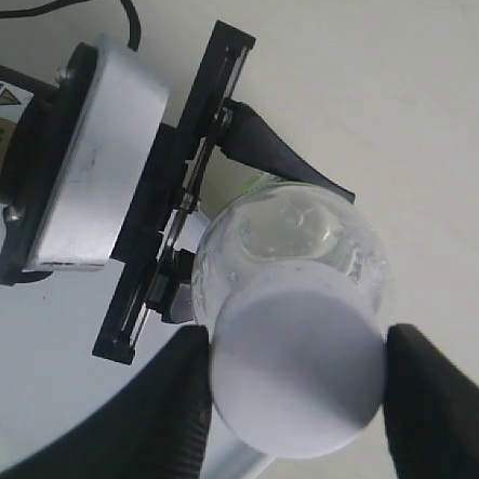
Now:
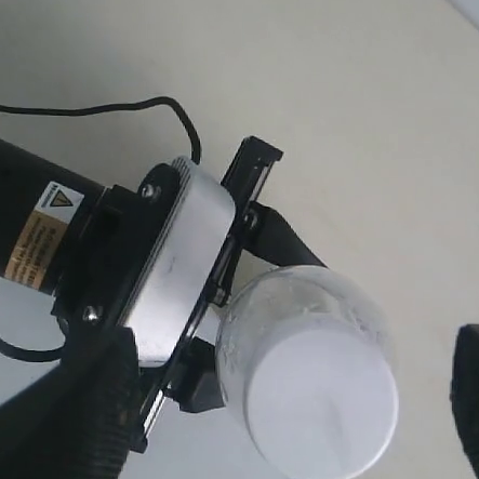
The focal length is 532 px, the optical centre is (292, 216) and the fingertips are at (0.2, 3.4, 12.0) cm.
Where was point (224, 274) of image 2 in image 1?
[194, 178]
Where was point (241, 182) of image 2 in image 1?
[210, 77]
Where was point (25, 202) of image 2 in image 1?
out of view
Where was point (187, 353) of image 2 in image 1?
[169, 264]
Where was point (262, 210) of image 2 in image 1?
[234, 106]
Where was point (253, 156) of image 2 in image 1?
[222, 45]
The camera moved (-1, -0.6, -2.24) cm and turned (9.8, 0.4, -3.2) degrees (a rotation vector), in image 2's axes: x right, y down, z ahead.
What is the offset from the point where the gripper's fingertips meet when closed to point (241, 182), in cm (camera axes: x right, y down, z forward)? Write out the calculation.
In image 1: (210, 77)
Lens distortion: small
Without the rotation = (210, 77) rotated by (-9.8, -0.4, 3.2) degrees = (214, 167)
Disparity in x = 214 - 241 = -27 px
Pixels from centre = 214 - 292 = -78 px
Depth = (focal length * move right - pixels from centre * move ahead) / disparity = (532 * (-1) - (-78) * (-2.24)) / (-27) = (-532 - 174.72) / (-27) = -706.72 / (-27) = 26.2 cm
Right of the camera = (x - centre x) * depth / focal length = (241 - 292) * 26.2 / 532 = -2.5 cm
Down from the camera = (y - centre y) * depth / focal length = (182 - 216) * 26.2 / 532 = -1.7 cm
Offset = (right, down, depth) - fingertips = (-2.5, -1.7, 26.2) - (0.2, 3.4, 12.0) = (-2.7, -5.1, 14.2) cm
Between the fingers? no
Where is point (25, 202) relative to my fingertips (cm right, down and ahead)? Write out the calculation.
In image 1: out of view, so can't triangulate
Estimated depth ~ 23.1 cm
Right of the camera = (x - centre x) * depth / focal length = (25 - 292) * 23.1 / 532 = -11.6 cm
Down from the camera = (y - centre y) * depth / focal length = (202 - 216) * 23.1 / 532 = -0.6 cm
Offset = (right, down, depth) - fingertips = (-11.6, -0.6, 23.1) - (0.2, 3.4, 12.0) = (-11.8, -4.0, 11.1) cm
Between the fingers? no
